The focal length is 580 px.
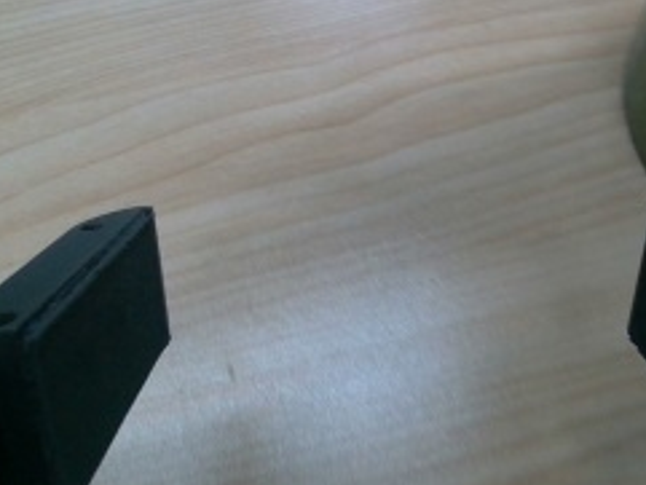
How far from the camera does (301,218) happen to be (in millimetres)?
164

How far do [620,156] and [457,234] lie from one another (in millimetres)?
59

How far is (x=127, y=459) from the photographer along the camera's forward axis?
0.433 ft

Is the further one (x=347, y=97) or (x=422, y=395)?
(x=347, y=97)

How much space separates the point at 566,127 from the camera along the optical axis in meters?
0.176

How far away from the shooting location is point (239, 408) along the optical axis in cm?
13.6

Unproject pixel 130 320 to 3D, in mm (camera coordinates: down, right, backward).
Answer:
(12, -29, -89)

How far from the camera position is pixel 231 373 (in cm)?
14.0

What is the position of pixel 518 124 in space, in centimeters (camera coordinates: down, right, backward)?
(-3.7, 6.1, -17.8)

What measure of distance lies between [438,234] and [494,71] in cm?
6.8

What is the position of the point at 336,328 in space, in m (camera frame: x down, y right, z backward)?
(0.022, 0.004, -0.146)

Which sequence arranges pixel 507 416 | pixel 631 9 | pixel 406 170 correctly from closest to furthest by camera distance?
pixel 507 416, pixel 406 170, pixel 631 9

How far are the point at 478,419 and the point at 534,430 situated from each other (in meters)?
0.013

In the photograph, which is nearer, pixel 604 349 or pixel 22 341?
pixel 22 341

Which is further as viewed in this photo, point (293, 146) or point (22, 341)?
point (293, 146)

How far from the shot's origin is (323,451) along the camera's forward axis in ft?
0.426

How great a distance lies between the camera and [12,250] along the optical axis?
0.164m

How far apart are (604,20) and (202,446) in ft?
0.630

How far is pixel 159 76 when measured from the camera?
7.74 inches

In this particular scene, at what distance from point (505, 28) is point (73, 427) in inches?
7.32

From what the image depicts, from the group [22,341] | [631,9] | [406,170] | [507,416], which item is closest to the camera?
[22,341]

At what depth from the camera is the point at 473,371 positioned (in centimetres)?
13.7
